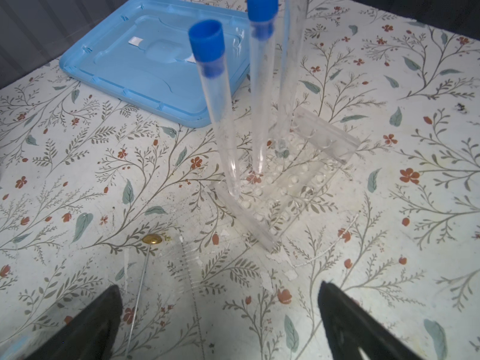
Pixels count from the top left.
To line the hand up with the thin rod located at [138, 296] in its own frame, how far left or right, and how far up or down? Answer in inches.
It's 3.0 inches left and 3.6 inches down.
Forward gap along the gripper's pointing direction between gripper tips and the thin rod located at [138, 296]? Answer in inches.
Around 2.6 inches forward.
